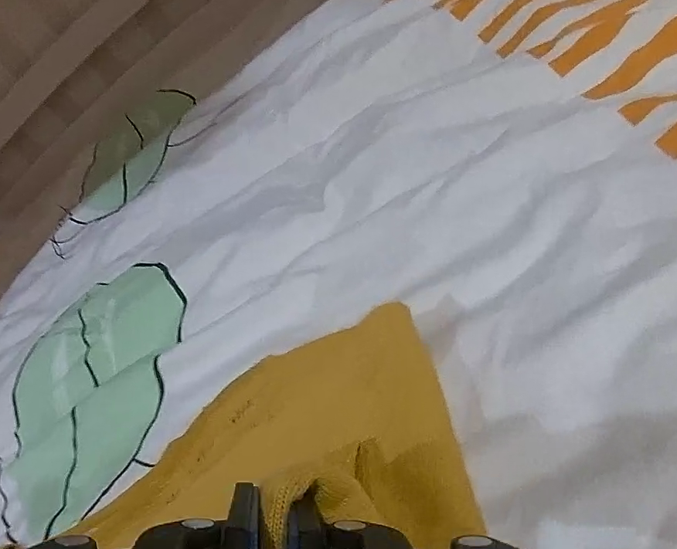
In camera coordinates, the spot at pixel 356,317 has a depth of 248 millimetres.
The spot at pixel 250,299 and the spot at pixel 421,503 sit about 172 millimetres from each other.
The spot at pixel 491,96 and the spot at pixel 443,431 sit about 187 millimetres from each other.
